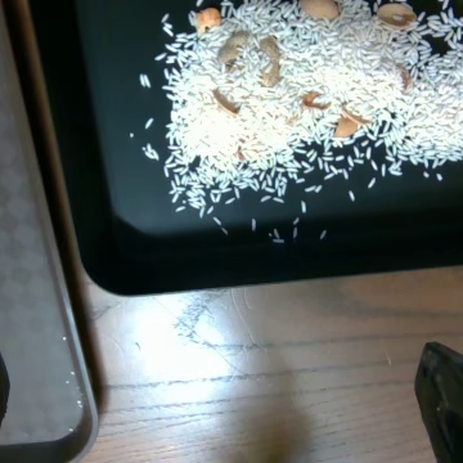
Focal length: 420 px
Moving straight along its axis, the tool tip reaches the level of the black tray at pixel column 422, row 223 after 0.156 meters.
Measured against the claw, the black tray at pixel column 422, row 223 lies right.
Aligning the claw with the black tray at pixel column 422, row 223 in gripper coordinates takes 0.130 meters right and 0.028 meters down.
